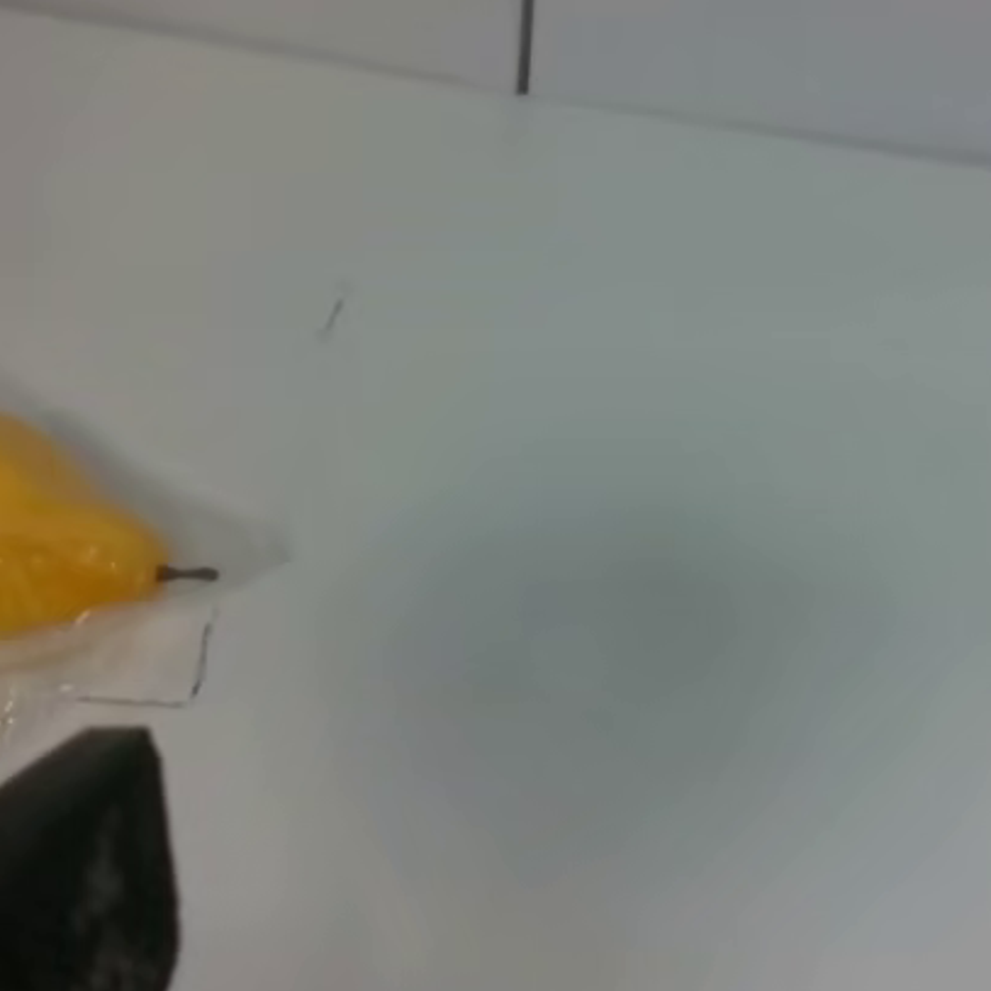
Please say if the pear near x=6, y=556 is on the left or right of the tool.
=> Confirmed: left.
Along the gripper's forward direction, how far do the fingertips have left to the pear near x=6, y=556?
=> About 33.2 cm along the axis.
